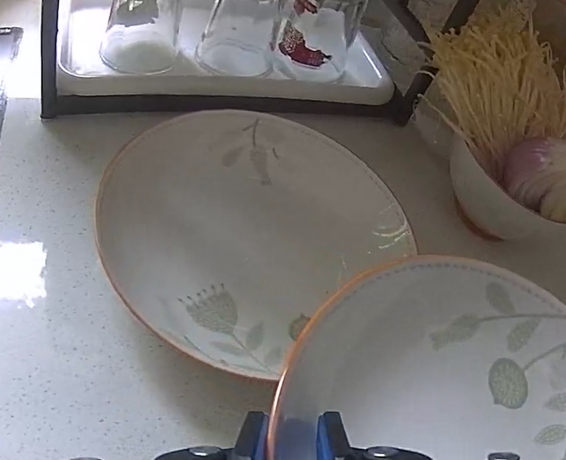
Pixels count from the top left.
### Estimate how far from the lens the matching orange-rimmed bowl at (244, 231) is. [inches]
Depth: 13.3 in.

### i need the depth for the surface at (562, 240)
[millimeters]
Its depth is about 444 mm.

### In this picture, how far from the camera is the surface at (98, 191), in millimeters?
The depth is 280 mm.

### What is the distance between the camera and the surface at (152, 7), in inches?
Roughly 15.7 in.

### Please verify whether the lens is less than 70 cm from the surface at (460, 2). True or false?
True.

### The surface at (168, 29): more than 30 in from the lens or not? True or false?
False.

